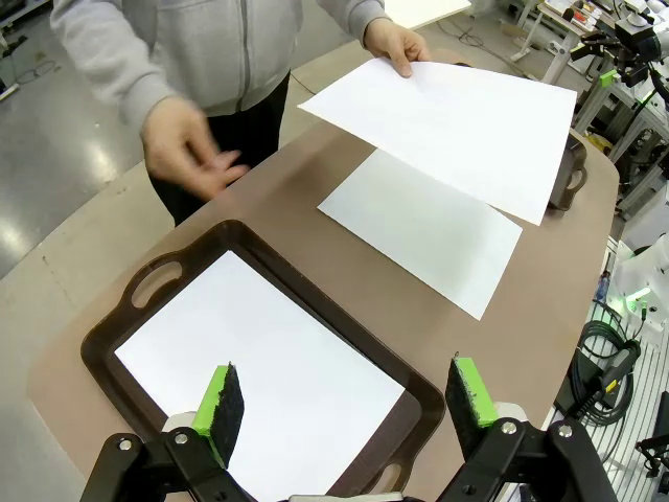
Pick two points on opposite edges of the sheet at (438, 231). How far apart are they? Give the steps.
Actual span ≈ 29.2 cm
Edges: (353, 172), (500, 274)
Span in pixels = √((500 − 353)² + (274 − 172)²) = 179 px
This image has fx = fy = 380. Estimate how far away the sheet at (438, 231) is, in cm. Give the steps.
Depth = focal length × actual span ÷ span in pixels = 380 × 29.2 ÷ 179 = 62.0 cm
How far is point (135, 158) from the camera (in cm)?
170.6
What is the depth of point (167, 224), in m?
1.541
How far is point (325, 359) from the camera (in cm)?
45.6
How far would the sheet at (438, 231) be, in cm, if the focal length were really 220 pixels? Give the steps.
Depth = focal length × actual span ÷ span in pixels = 220 × 29.2 ÷ 179 = 35.9 cm
